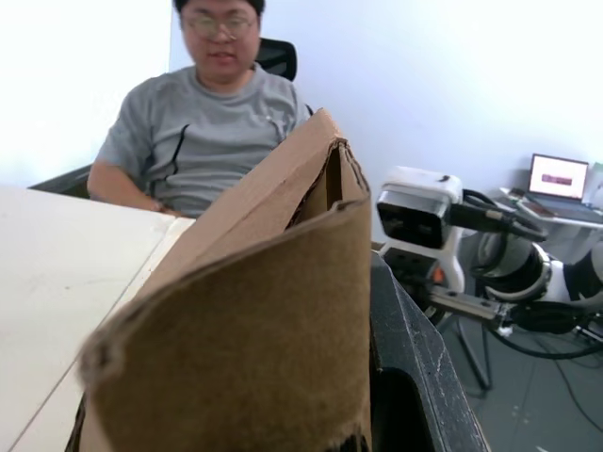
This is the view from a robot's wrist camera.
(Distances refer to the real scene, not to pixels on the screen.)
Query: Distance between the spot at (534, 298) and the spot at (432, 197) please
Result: 22.0 centimeters
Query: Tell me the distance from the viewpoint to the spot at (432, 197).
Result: 20.1 centimeters
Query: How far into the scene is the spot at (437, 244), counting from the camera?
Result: 22.1 centimeters
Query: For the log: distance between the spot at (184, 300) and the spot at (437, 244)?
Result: 19.6 centimeters
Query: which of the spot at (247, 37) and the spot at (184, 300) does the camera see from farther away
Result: the spot at (247, 37)
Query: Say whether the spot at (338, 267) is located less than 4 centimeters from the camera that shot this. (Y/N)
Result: N
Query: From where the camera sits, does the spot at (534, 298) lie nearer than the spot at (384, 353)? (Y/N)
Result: N
